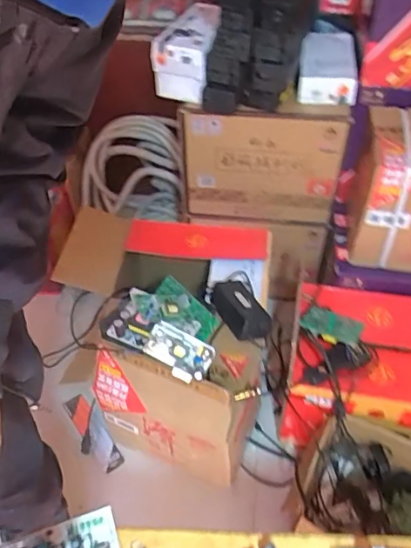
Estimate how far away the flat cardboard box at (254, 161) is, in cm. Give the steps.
Edges: (183, 161), (342, 161)
Physical size ≈ 38.6 cm
Size in the image = 342 − 183 = 159 px
Focal length ≈ 520 px
Distance from the camera = focal length × physical size ÷ size in the image = 520 × 38.6 ÷ 159 = 126.2 cm
